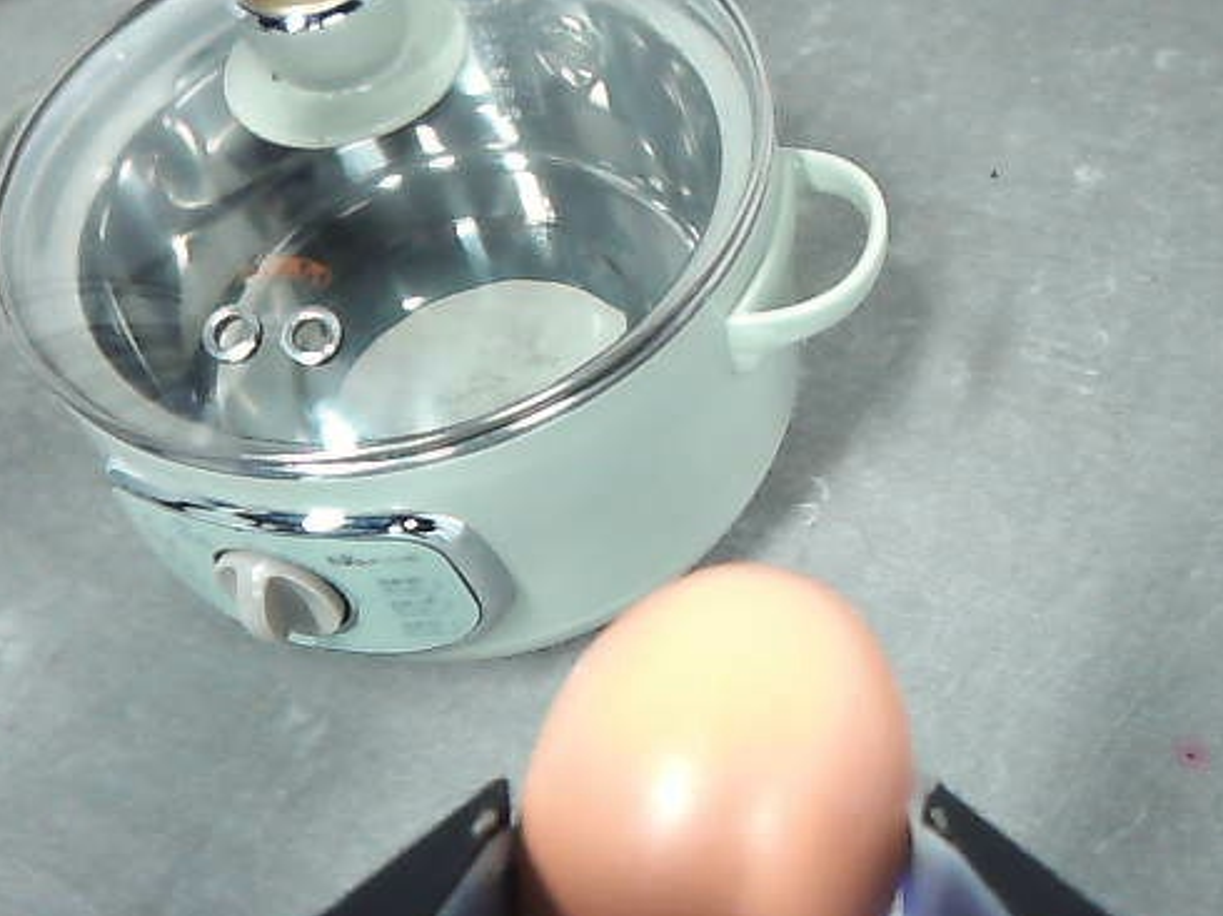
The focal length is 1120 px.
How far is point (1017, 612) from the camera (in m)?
0.405
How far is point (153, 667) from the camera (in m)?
0.426
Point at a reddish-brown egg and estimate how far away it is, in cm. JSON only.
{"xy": [717, 817], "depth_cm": 10.4}
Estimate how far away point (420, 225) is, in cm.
45.0
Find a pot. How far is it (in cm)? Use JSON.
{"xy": [430, 320], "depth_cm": 46.5}
